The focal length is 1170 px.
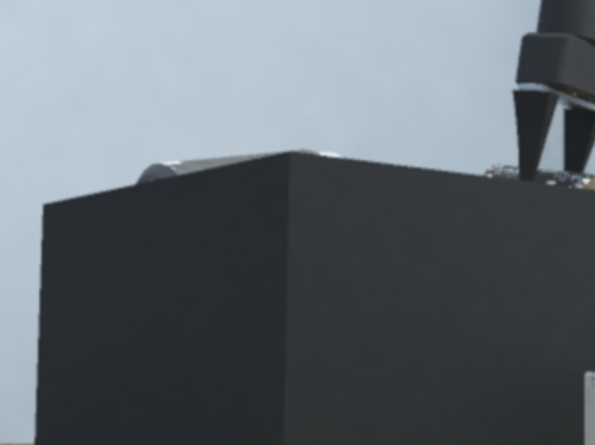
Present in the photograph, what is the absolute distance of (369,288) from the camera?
1.773 ft

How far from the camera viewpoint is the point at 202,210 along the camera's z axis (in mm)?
588

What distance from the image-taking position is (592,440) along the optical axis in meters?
0.537

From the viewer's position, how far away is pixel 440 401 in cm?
55.9

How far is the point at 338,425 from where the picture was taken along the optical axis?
0.526 m

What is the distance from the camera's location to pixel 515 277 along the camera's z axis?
59.1 centimetres

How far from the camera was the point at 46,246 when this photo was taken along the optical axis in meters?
0.763
